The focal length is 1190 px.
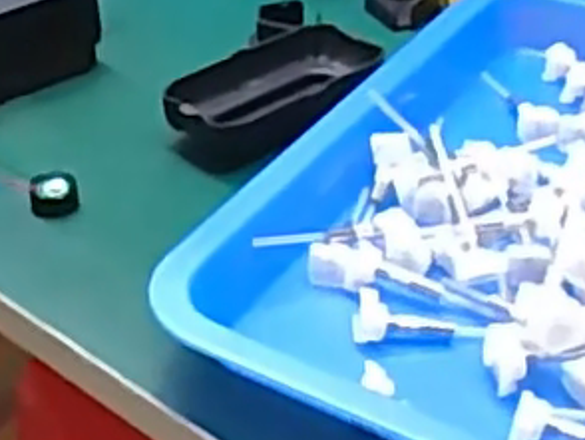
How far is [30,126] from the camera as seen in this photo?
0.56 m

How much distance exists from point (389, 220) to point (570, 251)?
0.226 feet

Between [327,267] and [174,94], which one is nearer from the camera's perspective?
[327,267]

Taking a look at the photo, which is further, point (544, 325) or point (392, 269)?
point (392, 269)

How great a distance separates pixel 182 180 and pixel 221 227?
111 millimetres

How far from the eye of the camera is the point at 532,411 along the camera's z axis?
1.304 feet

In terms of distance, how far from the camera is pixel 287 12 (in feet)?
2.10

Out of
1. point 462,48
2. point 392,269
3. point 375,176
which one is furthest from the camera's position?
point 462,48

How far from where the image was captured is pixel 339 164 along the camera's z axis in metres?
0.51

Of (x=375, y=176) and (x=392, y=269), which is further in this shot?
(x=375, y=176)

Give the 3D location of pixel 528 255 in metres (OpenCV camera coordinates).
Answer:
(0.089, 0.013, 0.460)

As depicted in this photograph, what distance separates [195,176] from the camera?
55.0 cm

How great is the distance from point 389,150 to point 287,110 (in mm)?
58

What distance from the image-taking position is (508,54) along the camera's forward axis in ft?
1.99

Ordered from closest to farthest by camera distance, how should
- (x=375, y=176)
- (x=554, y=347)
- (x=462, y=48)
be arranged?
(x=554, y=347) < (x=375, y=176) < (x=462, y=48)

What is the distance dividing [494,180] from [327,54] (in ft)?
0.43

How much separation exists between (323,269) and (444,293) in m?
0.05

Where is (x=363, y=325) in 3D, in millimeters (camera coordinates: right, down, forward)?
(25, 38, 435)

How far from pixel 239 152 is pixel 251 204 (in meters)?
0.10

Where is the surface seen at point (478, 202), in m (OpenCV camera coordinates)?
(0.077, -0.008, 0.504)

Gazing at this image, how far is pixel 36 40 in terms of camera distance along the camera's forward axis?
581mm

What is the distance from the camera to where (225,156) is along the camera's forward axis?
551 millimetres

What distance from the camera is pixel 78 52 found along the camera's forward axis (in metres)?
0.61
